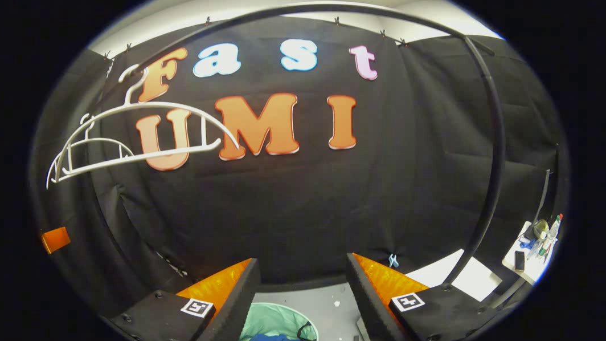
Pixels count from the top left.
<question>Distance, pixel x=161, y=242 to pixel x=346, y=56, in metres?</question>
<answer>1.602 metres</answer>
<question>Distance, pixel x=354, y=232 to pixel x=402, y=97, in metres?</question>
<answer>1.063 metres</answer>
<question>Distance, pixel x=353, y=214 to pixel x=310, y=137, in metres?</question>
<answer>0.577 metres</answer>
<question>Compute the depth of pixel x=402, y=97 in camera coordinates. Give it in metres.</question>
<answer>0.988 metres</answer>
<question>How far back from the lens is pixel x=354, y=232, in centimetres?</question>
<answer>108.7 centimetres</answer>
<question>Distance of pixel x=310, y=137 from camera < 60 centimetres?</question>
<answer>no</answer>
